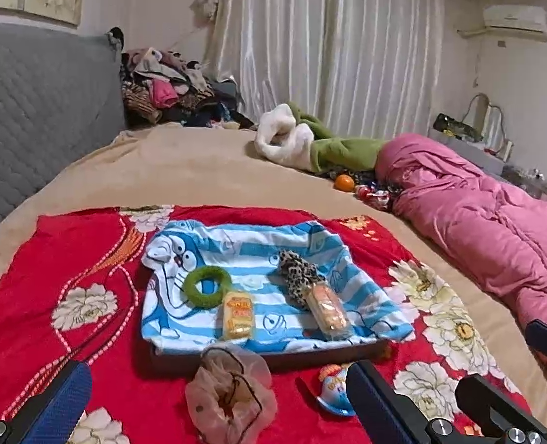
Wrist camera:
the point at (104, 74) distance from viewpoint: 1.261 m
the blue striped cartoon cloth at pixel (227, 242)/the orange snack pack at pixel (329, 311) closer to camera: the orange snack pack
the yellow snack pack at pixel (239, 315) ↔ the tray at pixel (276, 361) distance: 0.076 m
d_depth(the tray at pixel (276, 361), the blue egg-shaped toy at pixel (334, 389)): 0.044 m
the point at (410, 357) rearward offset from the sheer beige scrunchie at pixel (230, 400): 0.108 m
